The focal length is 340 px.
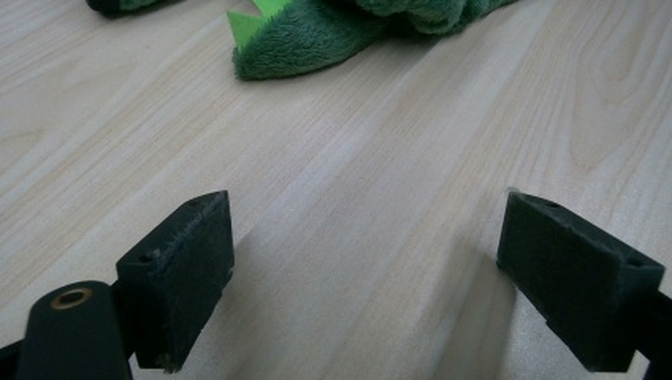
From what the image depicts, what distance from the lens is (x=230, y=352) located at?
9.1 centimetres

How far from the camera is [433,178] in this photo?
11.6cm

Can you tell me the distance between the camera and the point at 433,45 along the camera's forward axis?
0.484 feet

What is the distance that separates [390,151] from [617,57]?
0.11 meters

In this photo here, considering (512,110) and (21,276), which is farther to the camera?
(512,110)

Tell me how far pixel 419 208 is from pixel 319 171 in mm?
35

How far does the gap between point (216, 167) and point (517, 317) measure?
10.4 centimetres

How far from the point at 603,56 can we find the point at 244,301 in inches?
6.78

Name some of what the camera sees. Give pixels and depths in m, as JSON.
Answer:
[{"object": "garment", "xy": [317, 30], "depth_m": 0.132}]

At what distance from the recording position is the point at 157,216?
4.31 inches

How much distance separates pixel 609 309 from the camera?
57 millimetres

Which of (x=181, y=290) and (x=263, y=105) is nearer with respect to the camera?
(x=181, y=290)

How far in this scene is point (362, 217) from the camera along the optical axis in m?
0.11

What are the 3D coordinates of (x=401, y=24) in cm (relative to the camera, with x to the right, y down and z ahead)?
(3.0, -7.3, 15.1)

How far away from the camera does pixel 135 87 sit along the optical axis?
13.6 cm

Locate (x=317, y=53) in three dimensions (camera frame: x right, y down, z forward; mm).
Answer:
(-6, -53, 134)

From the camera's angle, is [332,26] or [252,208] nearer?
[252,208]

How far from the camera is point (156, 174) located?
0.383 ft
